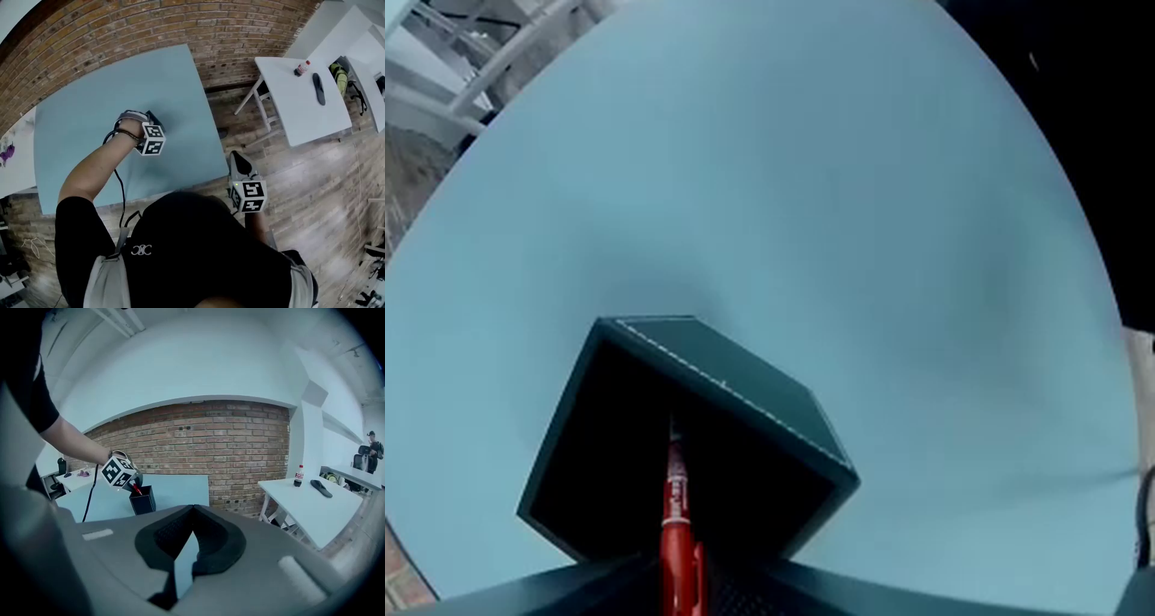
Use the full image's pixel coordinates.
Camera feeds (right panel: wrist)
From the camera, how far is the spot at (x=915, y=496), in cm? around 16.9 cm
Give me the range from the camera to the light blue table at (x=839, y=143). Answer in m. around 0.176 m
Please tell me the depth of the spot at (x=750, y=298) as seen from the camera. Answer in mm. around 175 mm
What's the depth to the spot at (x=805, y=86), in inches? around 7.0 in
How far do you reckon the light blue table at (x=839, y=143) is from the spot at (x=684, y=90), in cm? around 9.0 cm
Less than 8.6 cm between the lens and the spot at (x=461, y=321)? no
